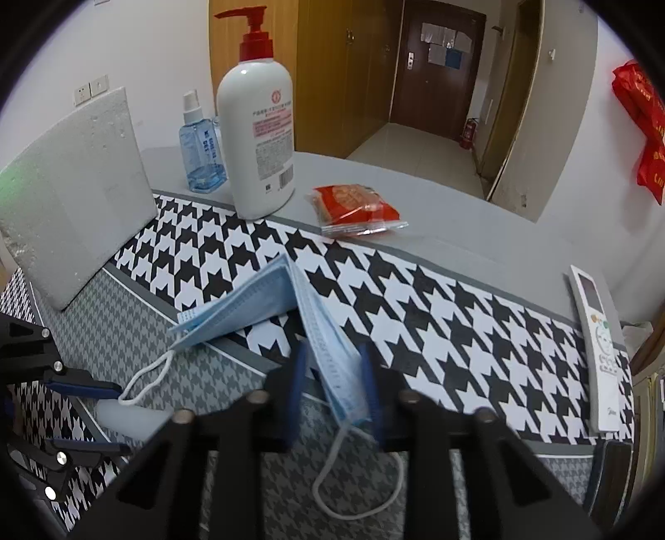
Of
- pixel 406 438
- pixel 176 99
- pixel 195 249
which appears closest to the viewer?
pixel 406 438

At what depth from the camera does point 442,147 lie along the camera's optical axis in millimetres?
2537

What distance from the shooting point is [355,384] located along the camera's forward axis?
0.109 m

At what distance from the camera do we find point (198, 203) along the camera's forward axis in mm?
251

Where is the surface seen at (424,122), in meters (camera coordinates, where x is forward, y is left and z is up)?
(2.804, -1.244, 2.184)

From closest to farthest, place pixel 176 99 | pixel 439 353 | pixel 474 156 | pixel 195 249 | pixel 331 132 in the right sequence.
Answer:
1. pixel 439 353
2. pixel 195 249
3. pixel 176 99
4. pixel 331 132
5. pixel 474 156

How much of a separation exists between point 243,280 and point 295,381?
116 mm

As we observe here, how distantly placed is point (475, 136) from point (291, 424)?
3553mm

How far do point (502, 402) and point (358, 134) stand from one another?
97.15 inches

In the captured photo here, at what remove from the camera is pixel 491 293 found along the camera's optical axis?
185 millimetres

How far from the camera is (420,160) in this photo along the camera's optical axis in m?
2.171

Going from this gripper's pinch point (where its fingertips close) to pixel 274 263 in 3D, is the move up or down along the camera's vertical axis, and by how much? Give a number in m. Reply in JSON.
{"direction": "up", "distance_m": 0.047}

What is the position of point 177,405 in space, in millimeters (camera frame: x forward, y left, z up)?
(120, 94, -74)

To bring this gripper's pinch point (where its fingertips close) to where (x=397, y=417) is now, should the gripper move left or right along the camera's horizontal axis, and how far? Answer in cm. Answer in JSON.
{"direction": "right", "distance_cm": 2.0}

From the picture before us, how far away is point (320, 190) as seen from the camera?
0.771 feet

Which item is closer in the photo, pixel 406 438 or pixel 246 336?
pixel 406 438

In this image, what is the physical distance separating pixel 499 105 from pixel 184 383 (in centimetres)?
274.8

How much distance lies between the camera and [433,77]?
2272 millimetres

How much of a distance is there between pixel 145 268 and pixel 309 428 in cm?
19.5

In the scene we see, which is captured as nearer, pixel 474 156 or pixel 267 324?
pixel 267 324

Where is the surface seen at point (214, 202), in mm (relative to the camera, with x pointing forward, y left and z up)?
(250, 131, 88)

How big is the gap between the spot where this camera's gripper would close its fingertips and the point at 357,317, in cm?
4.3

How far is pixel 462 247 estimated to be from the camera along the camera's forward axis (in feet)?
0.720

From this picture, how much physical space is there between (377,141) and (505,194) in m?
1.575

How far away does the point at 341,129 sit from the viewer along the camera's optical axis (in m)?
1.688

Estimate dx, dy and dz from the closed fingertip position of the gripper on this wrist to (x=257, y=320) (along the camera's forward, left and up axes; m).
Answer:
(0.023, 0.048, 0.013)

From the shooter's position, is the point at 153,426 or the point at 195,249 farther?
the point at 195,249
